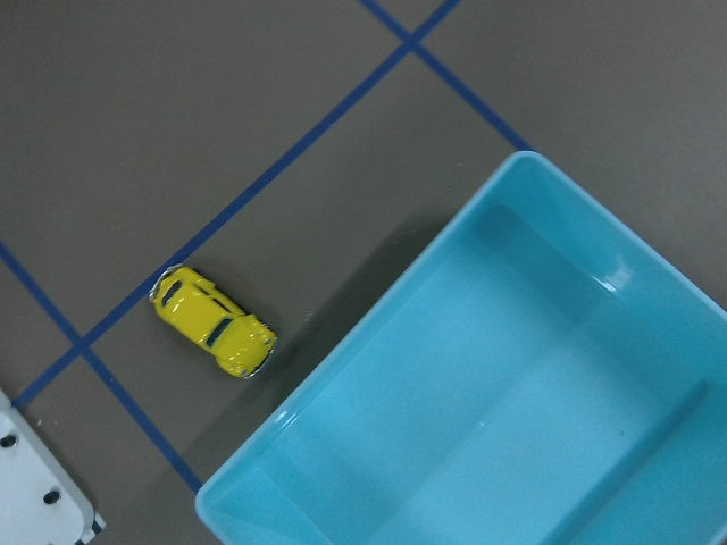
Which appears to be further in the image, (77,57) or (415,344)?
(77,57)

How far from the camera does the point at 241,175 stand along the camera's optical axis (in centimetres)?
46.0

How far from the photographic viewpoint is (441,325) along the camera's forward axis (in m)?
0.43

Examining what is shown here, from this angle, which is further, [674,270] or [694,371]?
[694,371]

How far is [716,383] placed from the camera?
0.40 metres

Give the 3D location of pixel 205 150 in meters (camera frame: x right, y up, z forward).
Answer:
(-0.141, 0.107, 0.465)

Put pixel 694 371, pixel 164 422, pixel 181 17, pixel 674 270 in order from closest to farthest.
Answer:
pixel 674 270, pixel 694 371, pixel 164 422, pixel 181 17

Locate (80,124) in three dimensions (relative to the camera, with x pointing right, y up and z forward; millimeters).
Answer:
(-259, 134, 478)

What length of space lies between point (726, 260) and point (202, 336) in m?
0.42

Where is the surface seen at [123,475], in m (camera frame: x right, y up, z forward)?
(-0.204, -0.173, 0.443)

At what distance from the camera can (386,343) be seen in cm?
43.2

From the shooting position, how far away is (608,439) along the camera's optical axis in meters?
0.41

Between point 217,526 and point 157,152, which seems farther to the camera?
point 157,152

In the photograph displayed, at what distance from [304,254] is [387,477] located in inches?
7.69

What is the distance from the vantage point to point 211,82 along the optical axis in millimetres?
471

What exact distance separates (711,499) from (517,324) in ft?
0.55

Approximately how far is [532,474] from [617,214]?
0.22m

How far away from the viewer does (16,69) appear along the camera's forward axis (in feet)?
1.60

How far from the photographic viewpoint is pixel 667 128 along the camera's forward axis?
1.412 feet

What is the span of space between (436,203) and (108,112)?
309 mm

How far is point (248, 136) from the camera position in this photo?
0.46 meters

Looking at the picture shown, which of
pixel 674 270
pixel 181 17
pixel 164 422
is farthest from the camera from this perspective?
pixel 181 17

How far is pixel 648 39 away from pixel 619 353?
0.867 ft
